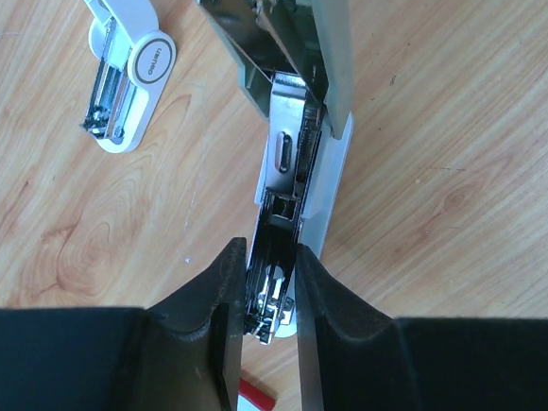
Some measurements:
How far away does the spot at (x=262, y=287) sit from the point where this was shot, in centimeters? A rough figure will do. Just the number.
Answer:
13
How far away does the spot at (x=316, y=77) sit from the point where this was shot, in centimeters? A rough figure will do. Just the number.
Answer:
10
How far away does the spot at (x=136, y=248) sit from the point where this was shot, in centimeters? A rough figure will do. Just the number.
Answer:
20
